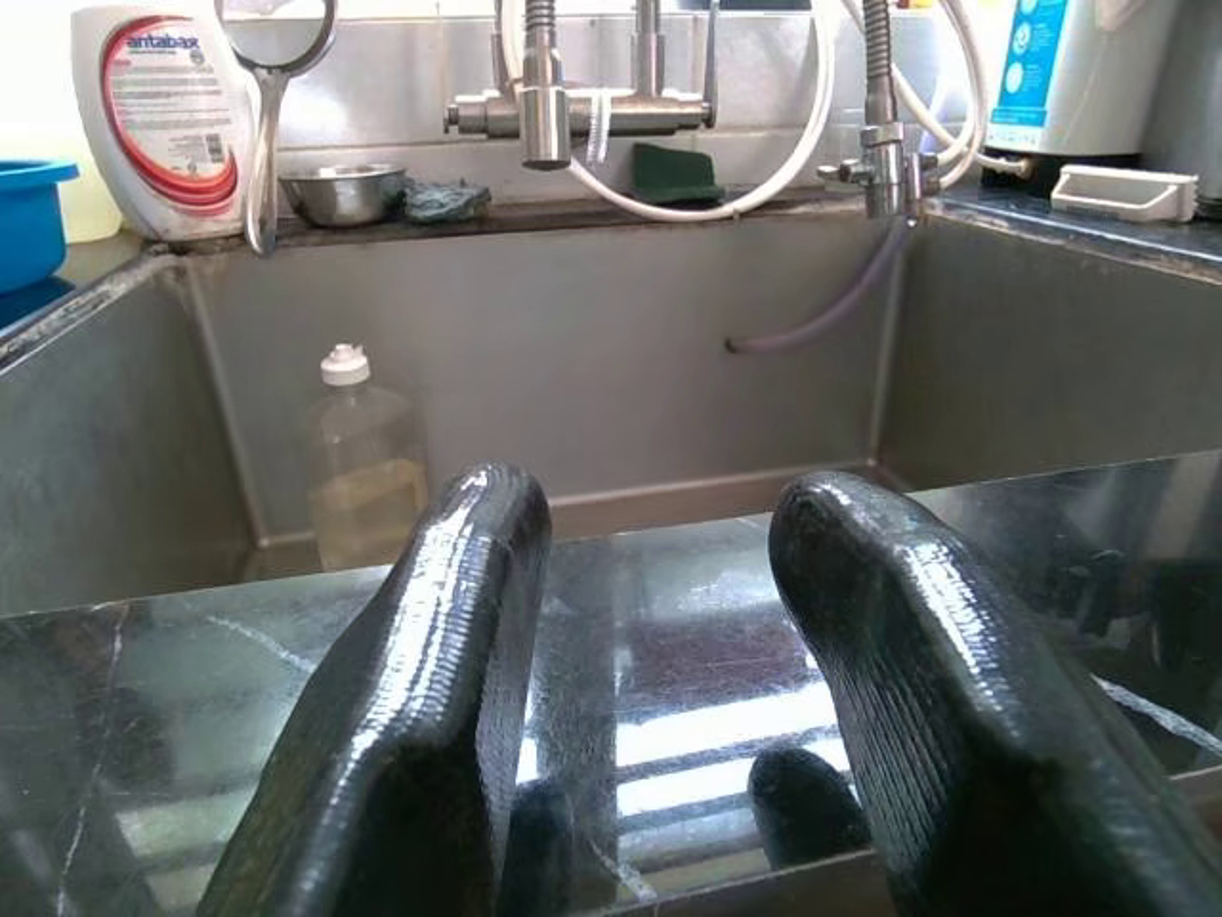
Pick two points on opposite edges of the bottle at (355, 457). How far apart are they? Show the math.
True size: about 7.2 cm
Opposite edges: (312, 457), (422, 457)
Size in pixels = 422 - 312 = 110 px
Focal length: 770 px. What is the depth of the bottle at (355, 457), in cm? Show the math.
Distance from the camera = focal length * true size / size in pixels = 770 * 7.2 / 110 = 50.4 cm
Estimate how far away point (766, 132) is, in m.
0.588
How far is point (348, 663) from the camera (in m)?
0.062
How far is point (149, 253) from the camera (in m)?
0.463
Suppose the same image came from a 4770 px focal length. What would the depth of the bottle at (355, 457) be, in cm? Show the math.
Distance from the camera = focal length * true size / size in pixels = 4770 * 7.2 / 110 = 312.2 cm
